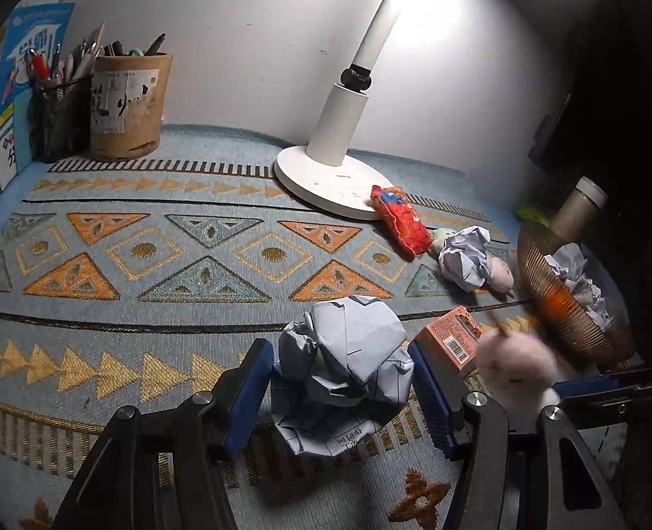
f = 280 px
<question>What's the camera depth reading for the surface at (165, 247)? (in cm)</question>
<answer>17.8 centimeters.</answer>
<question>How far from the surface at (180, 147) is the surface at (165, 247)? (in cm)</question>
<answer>18.8 centimeters.</answer>
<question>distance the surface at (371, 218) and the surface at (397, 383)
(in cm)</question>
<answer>21.9 centimeters.</answer>
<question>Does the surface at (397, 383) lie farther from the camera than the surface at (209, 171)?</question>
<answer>Nope.</answer>
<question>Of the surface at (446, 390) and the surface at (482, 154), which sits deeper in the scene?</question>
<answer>The surface at (482, 154).</answer>
